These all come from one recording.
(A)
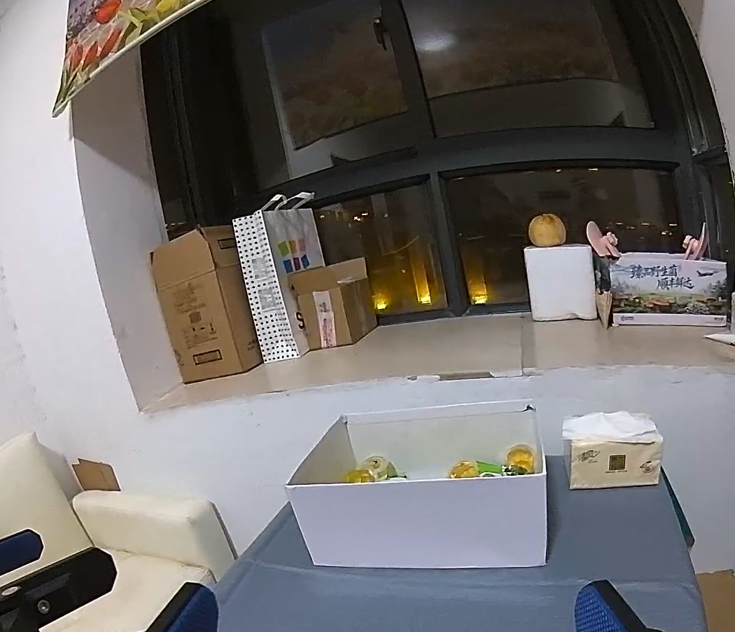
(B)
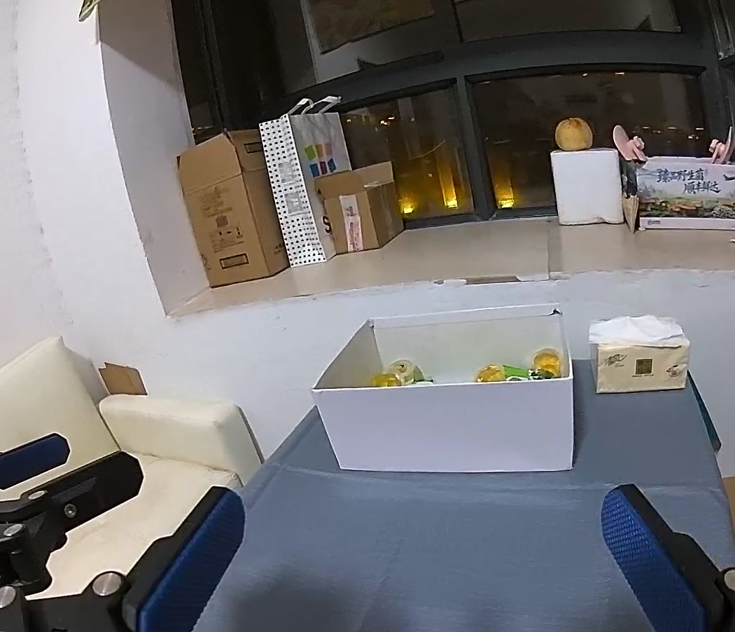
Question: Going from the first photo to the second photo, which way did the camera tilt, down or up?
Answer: Down

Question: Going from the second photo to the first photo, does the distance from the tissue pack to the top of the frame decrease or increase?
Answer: Increase

